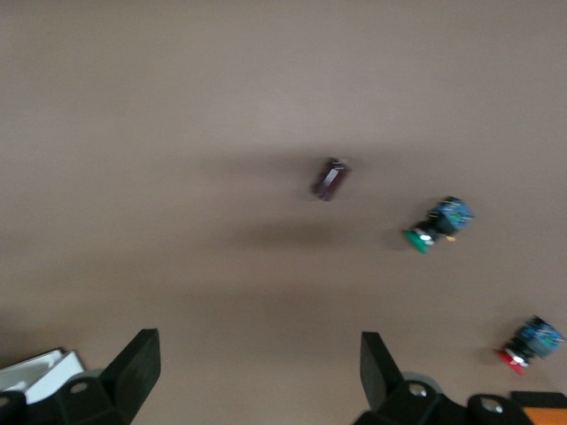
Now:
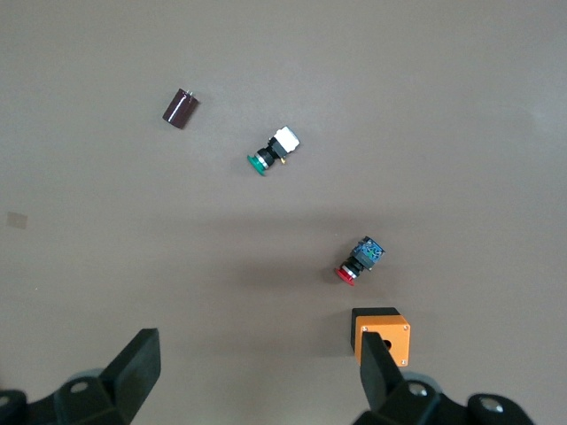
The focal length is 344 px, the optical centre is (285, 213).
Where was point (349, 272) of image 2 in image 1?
[515, 357]
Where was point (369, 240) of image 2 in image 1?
[543, 323]
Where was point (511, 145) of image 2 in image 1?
out of view
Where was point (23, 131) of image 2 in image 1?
[153, 202]
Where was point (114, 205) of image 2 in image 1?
[249, 280]
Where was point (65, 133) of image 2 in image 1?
[197, 204]
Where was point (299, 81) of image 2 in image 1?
[471, 142]
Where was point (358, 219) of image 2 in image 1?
[527, 296]
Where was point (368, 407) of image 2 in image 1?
on the gripper
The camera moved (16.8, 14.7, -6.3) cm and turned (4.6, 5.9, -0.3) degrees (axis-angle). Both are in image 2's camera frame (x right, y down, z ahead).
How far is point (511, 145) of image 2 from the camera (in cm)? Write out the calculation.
Same point in image 1: out of view, so can't triangulate
Depth ≈ 54.3 cm
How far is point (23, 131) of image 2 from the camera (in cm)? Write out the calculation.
Same point in image 1: (153, 202)
Lens distortion: small
Corrected for the turn = (153, 202) rotated by (-4.6, -5.9, 0.3) degrees = (110, 229)
Parallax in y = 229 − 131 = 98 px
Pixels from centre = 229 − 213 = 16 px
Depth = (focal length × move down − pixels from centre × move ahead) / parallax = (344 × 14.7 − 16 × (-6.3)) / 98 = (5056.8 − (-100.8)) / 98 = 5157.6 / 98 = 52.6 cm
